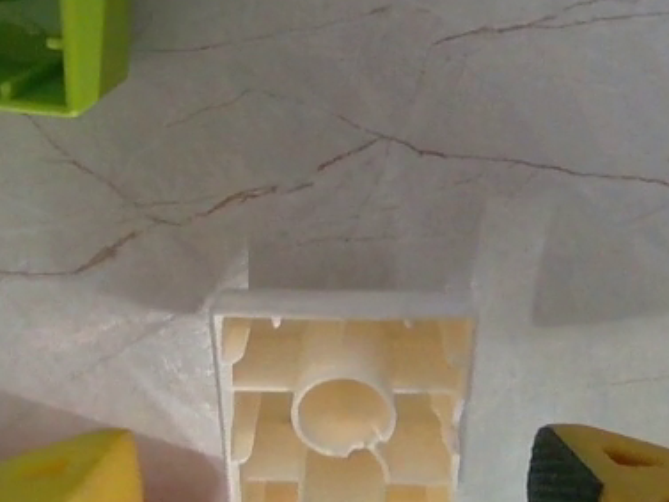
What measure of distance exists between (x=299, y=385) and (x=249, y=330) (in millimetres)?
10

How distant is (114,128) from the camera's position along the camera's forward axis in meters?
0.098

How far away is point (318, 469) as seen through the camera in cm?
10.0

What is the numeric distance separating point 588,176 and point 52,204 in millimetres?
79

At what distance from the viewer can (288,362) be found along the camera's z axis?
88 millimetres

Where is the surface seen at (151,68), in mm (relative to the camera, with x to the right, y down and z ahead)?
(-25, -25, 94)

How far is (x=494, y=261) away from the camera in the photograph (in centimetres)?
10.6

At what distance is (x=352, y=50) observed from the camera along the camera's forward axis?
0.301 feet

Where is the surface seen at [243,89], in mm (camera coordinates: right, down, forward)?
(-12, -22, 95)

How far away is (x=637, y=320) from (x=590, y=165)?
0.028 metres

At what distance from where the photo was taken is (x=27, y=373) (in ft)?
0.386

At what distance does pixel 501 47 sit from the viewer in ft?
0.299

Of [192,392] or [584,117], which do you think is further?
[192,392]

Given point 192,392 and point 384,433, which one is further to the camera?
point 192,392

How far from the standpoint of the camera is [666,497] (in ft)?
0.237

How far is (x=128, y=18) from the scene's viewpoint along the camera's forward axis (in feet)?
0.294

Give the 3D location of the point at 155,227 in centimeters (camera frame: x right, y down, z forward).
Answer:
(-2.7, -0.4, 10.5)

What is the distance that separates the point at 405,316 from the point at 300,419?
20 mm

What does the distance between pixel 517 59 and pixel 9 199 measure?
0.250 feet
